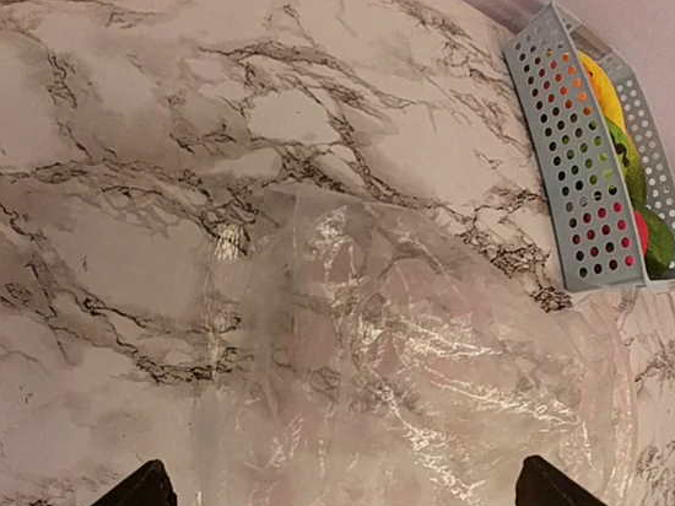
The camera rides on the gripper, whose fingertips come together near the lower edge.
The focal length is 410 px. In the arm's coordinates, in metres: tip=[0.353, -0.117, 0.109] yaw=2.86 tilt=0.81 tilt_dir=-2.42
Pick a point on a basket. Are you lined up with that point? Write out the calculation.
Basket: pixel (598, 242)
Spot straight below the gripper: (236, 429)
Gap right in the picture ≈ 0.281 m
Gap up in the picture ≈ 0.119 m
Picture right, in the arm's axes = (cos(yaw), sin(yaw)) = (cos(2.86), sin(2.86)) = (-0.961, 0.278)
Picture up, in the arm's axes = (-sin(yaw), cos(yaw)) = (-0.278, -0.961)
Move = gap right × picture right + gap up × picture up = 0.281 × (-0.961, 0.278) + 0.119 × (-0.278, -0.961) = (-0.303, -0.036) m
New position = tip + move = (0.353, -0.117) + (-0.303, -0.036) = (0.050, -0.153) m
Distance to move = √((-0.303)² + (-0.036)²) = 0.305 m
Lined up (within 0.02 m)? 0.305 ≥ 0.02, so no
